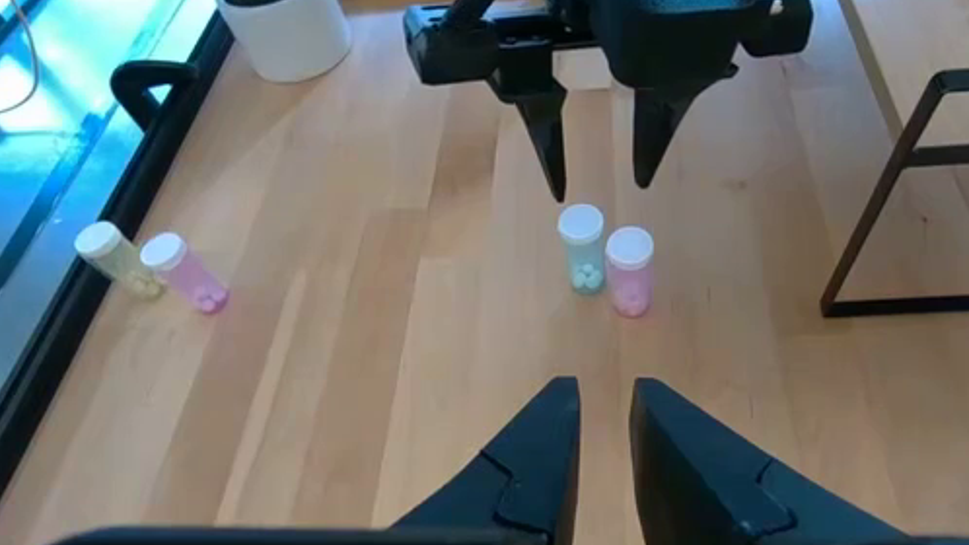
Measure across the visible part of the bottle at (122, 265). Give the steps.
True size ≈ 6.4 cm
Edge pixels: (85, 228), (153, 297)
Size in the image = √((153 − 85)² + (297 − 228)²) = 97 px
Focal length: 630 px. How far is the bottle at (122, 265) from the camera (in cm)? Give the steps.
Depth = focal length × true size / size in the image = 630 × 6.4 / 97 = 41.6 cm
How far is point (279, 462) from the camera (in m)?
0.377
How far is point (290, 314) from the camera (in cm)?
43.9
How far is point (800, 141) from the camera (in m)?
0.473
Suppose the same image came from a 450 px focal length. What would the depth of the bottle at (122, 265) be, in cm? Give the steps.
Depth = focal length × true size / size in the image = 450 × 6.4 / 97 = 29.7 cm
